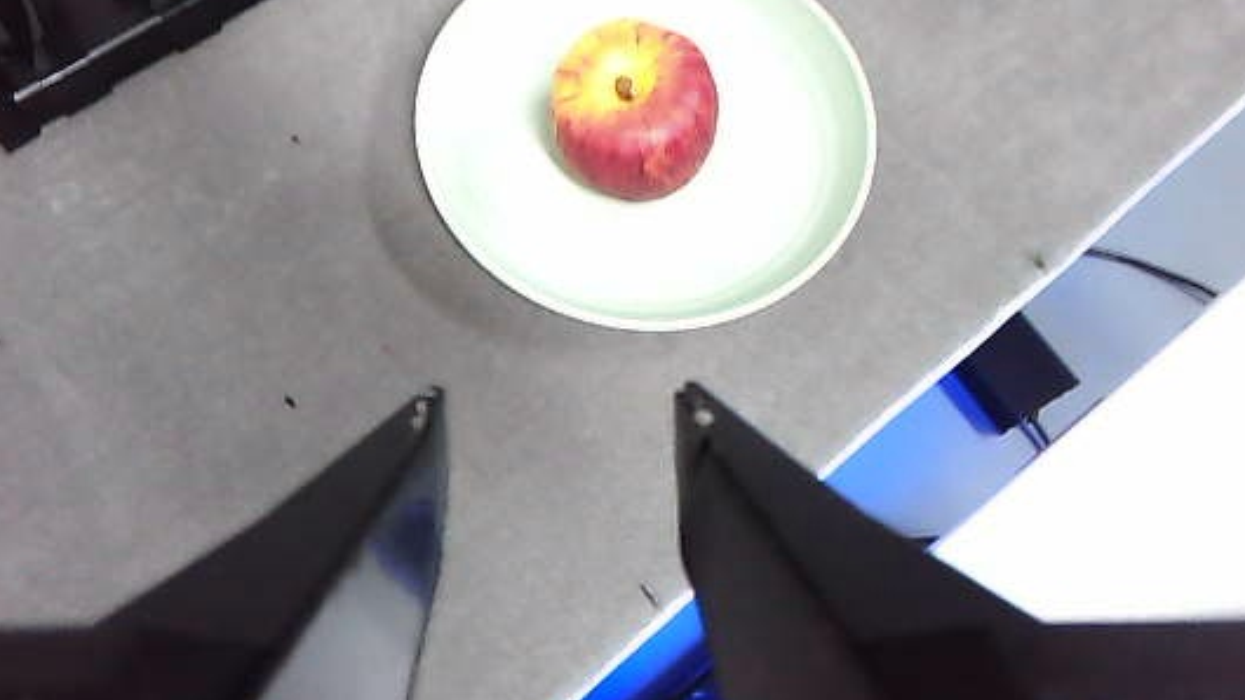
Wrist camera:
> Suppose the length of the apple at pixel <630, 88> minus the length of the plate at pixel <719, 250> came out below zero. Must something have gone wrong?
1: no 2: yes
1: no
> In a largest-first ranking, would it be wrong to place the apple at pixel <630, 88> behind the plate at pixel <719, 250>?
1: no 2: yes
1: no
